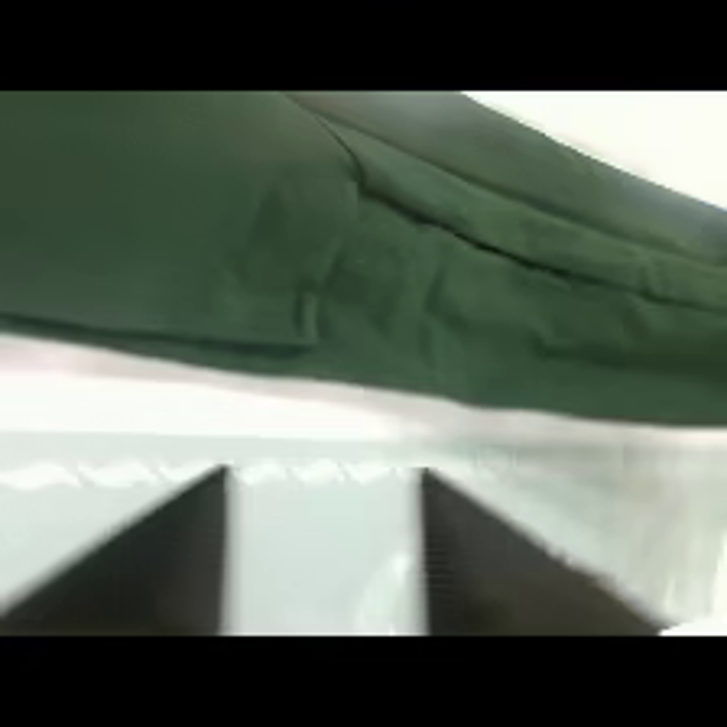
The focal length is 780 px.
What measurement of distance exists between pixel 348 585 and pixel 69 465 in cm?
16.0

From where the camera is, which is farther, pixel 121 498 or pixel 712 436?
pixel 712 436

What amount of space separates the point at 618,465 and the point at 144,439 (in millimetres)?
364

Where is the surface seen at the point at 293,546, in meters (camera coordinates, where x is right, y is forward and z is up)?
(-0.021, 0.373, -0.082)

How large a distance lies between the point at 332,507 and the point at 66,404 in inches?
5.69

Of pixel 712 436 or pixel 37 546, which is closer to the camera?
pixel 37 546

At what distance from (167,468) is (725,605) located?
545 millimetres

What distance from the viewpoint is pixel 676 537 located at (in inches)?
23.98

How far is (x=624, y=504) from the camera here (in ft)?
1.84

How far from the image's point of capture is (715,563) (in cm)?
65.3

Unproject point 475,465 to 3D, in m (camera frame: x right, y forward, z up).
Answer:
(0.080, 0.455, -0.052)

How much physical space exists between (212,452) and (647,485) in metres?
0.37

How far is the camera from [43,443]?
0.30 m

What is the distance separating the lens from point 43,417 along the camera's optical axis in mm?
296

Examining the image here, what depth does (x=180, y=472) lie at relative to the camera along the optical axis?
0.33m

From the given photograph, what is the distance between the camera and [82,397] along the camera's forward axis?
30.6 centimetres

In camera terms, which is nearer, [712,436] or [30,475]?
[30,475]

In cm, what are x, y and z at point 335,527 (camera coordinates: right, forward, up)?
(-0.1, 38.9, -7.6)

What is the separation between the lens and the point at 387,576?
1.352 ft

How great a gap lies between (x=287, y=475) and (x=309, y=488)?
1.6cm

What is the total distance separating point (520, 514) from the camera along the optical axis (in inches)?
19.03
